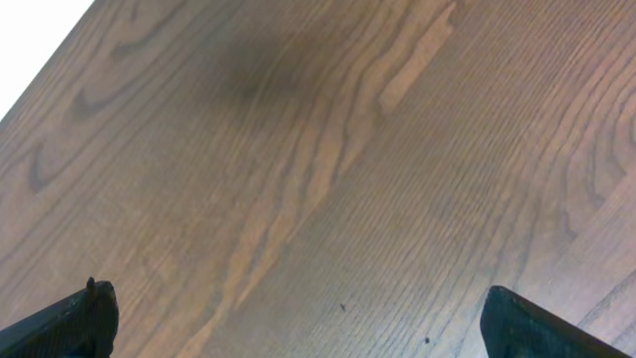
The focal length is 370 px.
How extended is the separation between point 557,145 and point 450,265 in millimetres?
134

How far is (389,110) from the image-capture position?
13.44 inches

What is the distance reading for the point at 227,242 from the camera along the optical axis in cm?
34.4

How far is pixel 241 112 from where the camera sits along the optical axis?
363 millimetres

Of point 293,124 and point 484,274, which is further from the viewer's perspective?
point 293,124

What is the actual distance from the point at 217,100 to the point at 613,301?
379mm

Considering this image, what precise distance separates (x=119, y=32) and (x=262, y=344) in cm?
36.4

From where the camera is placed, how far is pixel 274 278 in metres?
0.333

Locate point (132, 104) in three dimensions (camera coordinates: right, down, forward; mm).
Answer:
(-197, -80, 382)

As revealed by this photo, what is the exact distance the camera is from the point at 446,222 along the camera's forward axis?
1.048ft

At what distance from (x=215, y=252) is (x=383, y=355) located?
173mm

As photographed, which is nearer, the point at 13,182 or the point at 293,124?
the point at 293,124

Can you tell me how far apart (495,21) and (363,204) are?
20.5 cm

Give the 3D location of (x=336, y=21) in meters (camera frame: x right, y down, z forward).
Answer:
(0.018, -0.155, 0.363)

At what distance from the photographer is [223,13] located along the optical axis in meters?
0.383

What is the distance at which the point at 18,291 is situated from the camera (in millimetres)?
368

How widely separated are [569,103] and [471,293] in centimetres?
18.0

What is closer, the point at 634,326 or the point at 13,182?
the point at 634,326

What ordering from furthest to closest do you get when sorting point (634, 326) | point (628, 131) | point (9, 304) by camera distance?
point (9, 304) > point (628, 131) > point (634, 326)

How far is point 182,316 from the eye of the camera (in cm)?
34.0

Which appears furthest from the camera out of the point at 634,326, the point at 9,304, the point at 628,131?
the point at 9,304

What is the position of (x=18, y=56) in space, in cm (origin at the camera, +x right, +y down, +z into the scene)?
(-32.1, -13.2, 37.6)

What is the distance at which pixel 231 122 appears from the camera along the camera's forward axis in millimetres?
362
